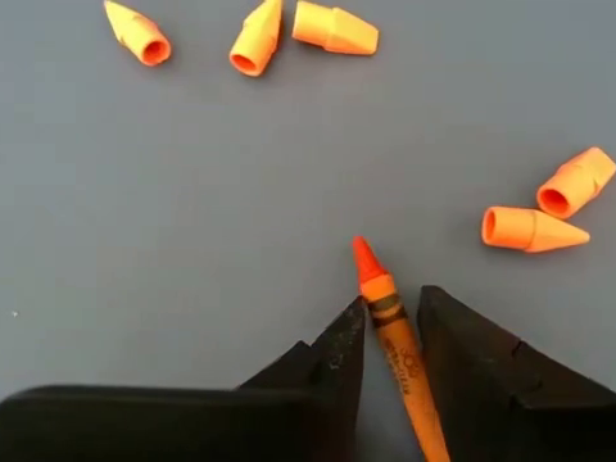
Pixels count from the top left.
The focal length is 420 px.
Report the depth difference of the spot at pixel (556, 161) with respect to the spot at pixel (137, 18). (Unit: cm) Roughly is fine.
-2 centimeters

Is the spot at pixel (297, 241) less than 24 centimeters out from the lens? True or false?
true

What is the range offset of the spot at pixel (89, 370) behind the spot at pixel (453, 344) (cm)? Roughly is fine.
4 centimeters

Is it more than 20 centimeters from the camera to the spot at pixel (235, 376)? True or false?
false

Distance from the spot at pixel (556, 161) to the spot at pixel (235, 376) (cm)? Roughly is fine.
10 centimeters

